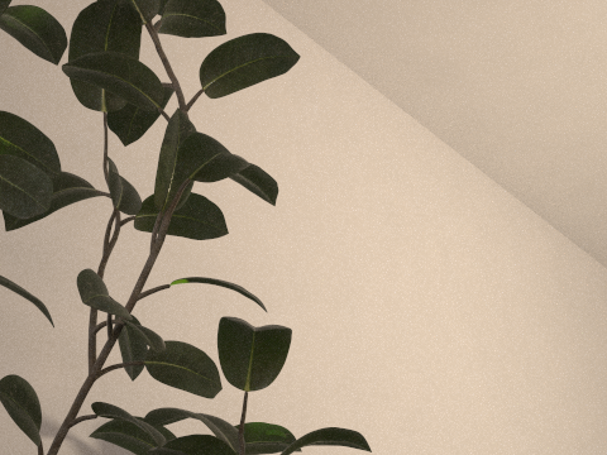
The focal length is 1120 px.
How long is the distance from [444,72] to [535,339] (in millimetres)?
1230

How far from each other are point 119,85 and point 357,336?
170 cm

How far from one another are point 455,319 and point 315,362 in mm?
920

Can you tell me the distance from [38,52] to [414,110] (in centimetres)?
217

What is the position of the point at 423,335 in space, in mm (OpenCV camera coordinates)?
(412, 373, 3849)

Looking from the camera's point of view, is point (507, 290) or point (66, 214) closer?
point (66, 214)

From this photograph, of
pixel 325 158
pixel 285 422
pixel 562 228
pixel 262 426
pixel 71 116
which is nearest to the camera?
pixel 262 426

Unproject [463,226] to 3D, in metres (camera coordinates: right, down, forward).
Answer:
(0.63, 0.00, 4.36)

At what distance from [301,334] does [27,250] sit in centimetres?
97

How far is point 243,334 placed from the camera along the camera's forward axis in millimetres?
2039

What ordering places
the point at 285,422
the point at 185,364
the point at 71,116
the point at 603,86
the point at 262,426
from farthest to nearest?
the point at 603,86 > the point at 285,422 > the point at 71,116 > the point at 262,426 > the point at 185,364

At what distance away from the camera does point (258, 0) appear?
3691 millimetres

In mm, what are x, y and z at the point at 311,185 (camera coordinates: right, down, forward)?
(28, -136, 3595)

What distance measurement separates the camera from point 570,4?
12.2 ft

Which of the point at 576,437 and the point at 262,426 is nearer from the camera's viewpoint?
the point at 262,426

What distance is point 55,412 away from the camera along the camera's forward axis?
251 cm

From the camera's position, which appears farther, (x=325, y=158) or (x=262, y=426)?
(x=325, y=158)

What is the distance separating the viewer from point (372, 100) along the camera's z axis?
4091 mm

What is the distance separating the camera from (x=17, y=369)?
2.47 m

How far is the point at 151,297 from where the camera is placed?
112 inches

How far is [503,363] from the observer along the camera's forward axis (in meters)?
4.26

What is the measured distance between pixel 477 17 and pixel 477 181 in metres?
0.99

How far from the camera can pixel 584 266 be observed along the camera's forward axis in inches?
207
